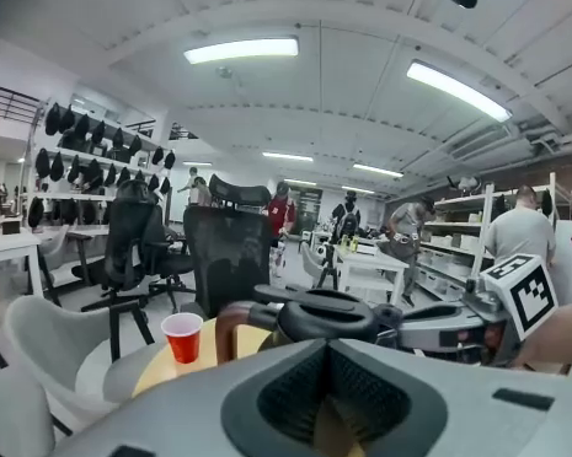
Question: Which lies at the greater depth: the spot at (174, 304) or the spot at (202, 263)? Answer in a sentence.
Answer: Between the spot at (174, 304) and the spot at (202, 263), the more distant from the lens is the spot at (174, 304).

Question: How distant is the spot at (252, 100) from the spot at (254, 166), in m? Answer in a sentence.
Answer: The segment joining the spot at (254, 166) and the spot at (252, 100) has a length of 2.6 metres.

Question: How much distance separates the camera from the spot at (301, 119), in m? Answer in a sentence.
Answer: The spot at (301, 119) lies at roughly 3.4 metres from the camera.

